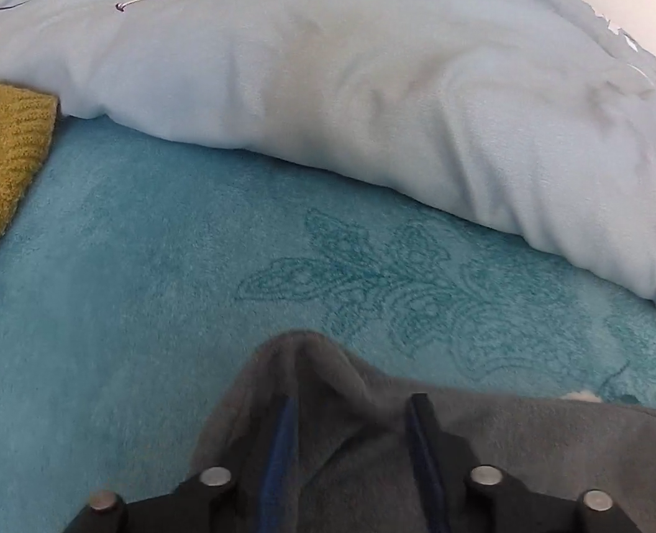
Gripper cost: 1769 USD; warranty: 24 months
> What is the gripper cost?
1769 USD
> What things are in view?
A teal patterned blanket, a puffy pale blue cloth item, a grey soft fabric, a mustard knitted item and black gripper jaws are in view.
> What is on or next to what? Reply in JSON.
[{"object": "grey fabric", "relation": "on", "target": "teal blanket"}, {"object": "pale blue cloth item", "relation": "on", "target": "teal blanket"}, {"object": "mustard knitted item", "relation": "next to", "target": "pale blue cloth item"}]
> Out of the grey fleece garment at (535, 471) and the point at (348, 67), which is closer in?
grey fleece garment
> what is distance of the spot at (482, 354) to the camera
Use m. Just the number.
0.173
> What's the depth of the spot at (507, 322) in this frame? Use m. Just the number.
0.185
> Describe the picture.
A black two-jawed gripper is at a soft grey fabric lying on a teal blanket with a leafy pattern, with a puffy pale blue cloth item behind and a mustard knit at the left edge.
